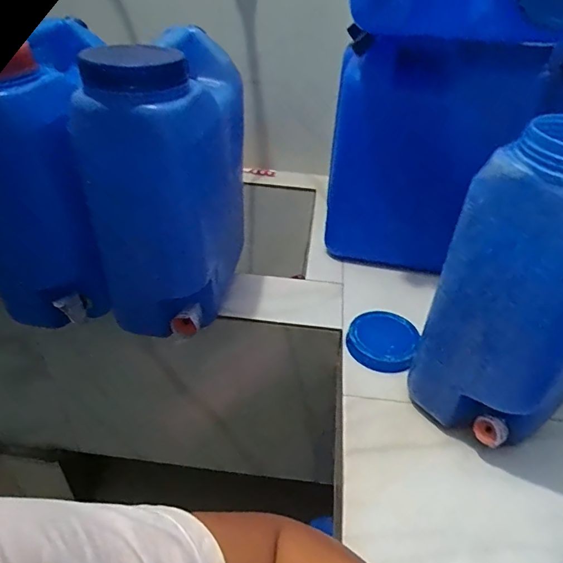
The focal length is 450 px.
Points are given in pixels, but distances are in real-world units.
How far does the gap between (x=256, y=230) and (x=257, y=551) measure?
111.5 cm

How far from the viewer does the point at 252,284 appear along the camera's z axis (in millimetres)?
865

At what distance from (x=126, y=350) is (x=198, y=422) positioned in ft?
0.98

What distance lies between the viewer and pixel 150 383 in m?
0.89

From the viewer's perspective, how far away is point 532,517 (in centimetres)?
52.5

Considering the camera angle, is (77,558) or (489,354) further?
(489,354)

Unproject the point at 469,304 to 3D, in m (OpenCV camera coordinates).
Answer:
(0.213, 0.026, 0.508)

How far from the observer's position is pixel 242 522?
299mm

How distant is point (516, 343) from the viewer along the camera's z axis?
0.48 metres

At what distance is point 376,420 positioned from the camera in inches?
25.85

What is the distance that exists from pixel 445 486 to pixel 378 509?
0.10 m

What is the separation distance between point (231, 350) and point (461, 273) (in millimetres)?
465

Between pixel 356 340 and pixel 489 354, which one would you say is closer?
pixel 489 354

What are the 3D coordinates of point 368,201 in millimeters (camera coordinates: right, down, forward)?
(179, -166, 926)

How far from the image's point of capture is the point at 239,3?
1107 mm

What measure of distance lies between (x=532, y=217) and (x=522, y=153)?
0.06 m

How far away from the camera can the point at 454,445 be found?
2.034 feet

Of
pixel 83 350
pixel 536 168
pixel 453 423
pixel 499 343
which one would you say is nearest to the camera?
pixel 536 168

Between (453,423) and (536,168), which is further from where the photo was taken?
(453,423)

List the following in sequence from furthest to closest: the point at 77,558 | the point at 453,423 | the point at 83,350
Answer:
the point at 83,350, the point at 453,423, the point at 77,558

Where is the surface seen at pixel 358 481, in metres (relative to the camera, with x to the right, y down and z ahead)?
(0.099, 0.258, 0.576)

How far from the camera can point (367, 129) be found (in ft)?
2.81

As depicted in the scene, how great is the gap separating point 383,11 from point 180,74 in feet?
1.04
